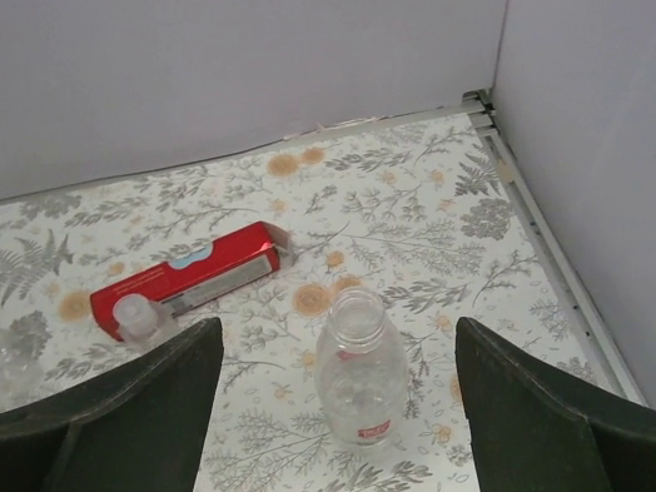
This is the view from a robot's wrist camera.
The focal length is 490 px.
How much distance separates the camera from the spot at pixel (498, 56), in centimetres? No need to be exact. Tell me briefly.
The spot at pixel (498, 56) has a depth from the camera of 64 centimetres.
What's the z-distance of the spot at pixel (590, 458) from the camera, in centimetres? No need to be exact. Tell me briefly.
From the lens, the spot at pixel (590, 458) is about 7 centimetres away.
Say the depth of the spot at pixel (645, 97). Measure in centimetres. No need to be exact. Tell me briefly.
The spot at pixel (645, 97) appears at a camera distance of 39 centimetres.
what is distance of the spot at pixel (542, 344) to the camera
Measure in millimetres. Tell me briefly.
From where the picture was taken, the spot at pixel (542, 344) is about 458 millimetres away.
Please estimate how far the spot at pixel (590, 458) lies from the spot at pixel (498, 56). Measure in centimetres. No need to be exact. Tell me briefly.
The distance from the spot at pixel (590, 458) to the spot at pixel (498, 56) is 66 centimetres.
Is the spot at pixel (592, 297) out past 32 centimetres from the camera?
Yep.
